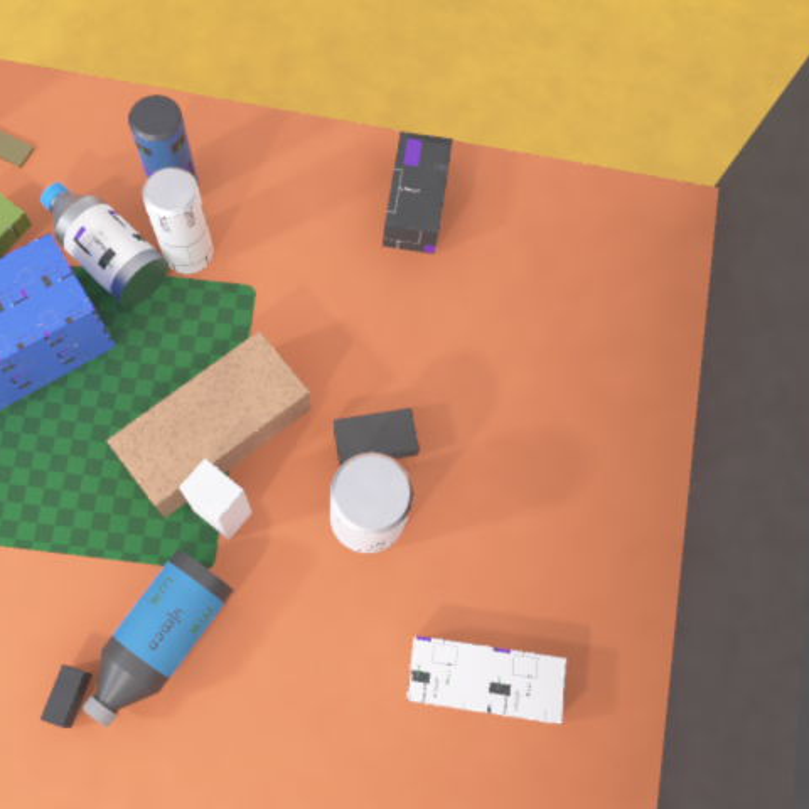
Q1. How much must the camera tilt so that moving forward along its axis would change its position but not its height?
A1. 72 deg

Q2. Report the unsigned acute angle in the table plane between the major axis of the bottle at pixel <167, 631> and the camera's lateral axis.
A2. 56 deg

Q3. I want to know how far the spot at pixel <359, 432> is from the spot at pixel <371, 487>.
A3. 0.113 m

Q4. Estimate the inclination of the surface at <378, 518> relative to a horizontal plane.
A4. 1 deg

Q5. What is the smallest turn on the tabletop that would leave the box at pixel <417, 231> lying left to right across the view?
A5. 82 deg

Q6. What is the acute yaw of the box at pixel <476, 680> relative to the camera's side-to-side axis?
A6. 7 deg

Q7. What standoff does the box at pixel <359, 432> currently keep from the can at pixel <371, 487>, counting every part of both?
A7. 0.016 m

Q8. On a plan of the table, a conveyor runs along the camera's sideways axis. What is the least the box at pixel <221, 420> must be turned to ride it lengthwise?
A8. 39 deg

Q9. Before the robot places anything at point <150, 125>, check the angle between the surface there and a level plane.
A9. 1 deg

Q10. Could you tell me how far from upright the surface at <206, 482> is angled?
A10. 90 deg

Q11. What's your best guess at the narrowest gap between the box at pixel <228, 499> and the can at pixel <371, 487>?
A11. 0.077 m

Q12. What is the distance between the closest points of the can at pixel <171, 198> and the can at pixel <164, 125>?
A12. 0.031 m

